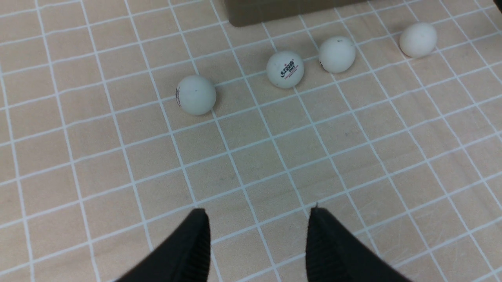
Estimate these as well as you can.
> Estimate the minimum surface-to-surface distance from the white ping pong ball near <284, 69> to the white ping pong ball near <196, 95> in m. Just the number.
0.059
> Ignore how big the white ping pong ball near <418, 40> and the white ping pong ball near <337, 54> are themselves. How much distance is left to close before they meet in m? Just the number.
0.067
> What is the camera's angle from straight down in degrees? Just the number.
24
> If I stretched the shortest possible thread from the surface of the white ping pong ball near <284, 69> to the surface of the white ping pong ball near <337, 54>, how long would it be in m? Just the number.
0.028
